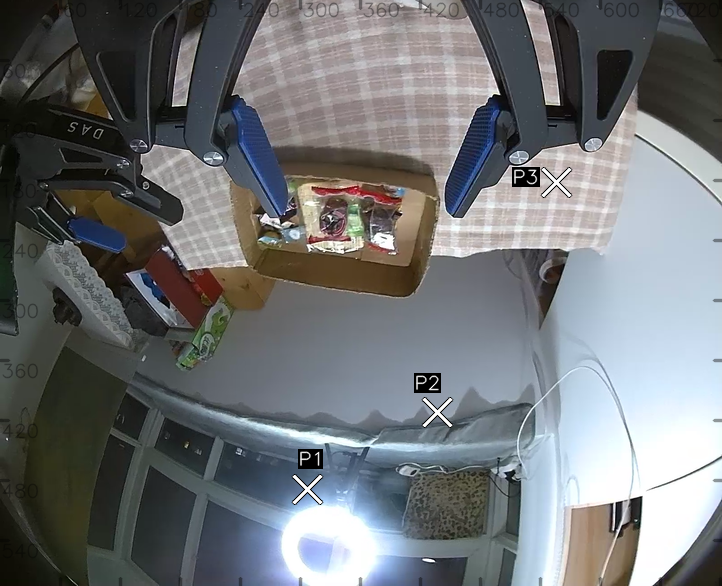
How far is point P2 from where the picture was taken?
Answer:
0.627 m.
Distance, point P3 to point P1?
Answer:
1.559 m.
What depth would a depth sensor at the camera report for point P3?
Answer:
0.287 m.
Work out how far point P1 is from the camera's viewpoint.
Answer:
1.130 m.
